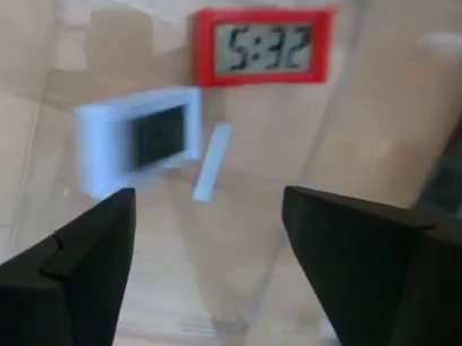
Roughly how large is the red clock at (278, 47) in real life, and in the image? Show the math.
True span ~ 6.3 cm
Endpoints: (196, 47), (329, 47)
Span in pixels = 329 - 196 = 133 px
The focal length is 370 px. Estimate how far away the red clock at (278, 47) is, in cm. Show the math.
Distance = focal length * true span / span in pixels = 370 * 6.3 / 133 = 17.5 cm
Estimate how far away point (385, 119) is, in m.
0.205
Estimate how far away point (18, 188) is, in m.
0.183
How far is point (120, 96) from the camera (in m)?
0.178
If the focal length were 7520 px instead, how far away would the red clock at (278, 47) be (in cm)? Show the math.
Distance = focal length * true span / span in pixels = 7520 * 6.3 / 133 = 356.2 cm
